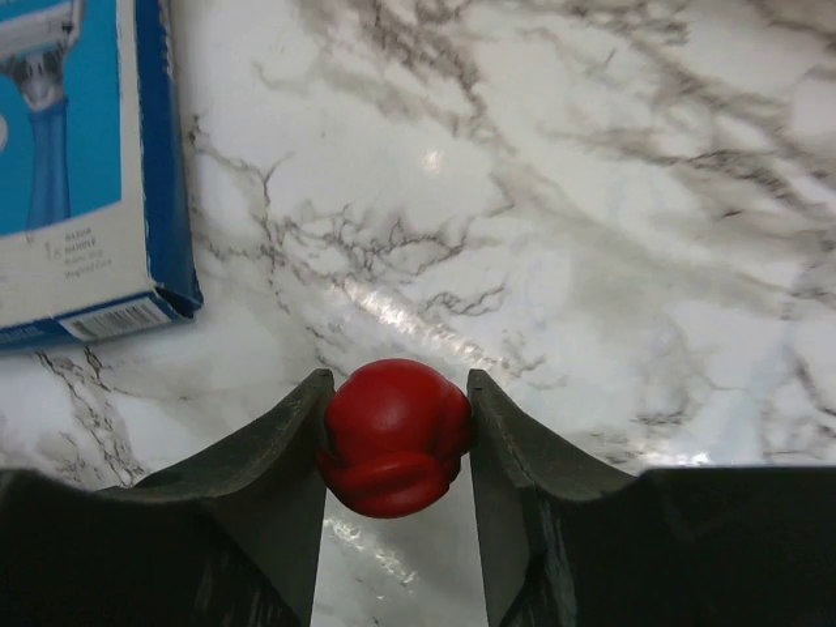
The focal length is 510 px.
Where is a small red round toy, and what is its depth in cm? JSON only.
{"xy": [399, 427], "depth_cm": 10.6}
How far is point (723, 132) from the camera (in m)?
0.204
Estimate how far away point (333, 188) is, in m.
0.225
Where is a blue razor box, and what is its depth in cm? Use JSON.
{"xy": [97, 264], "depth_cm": 19.9}
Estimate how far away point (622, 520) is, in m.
0.044
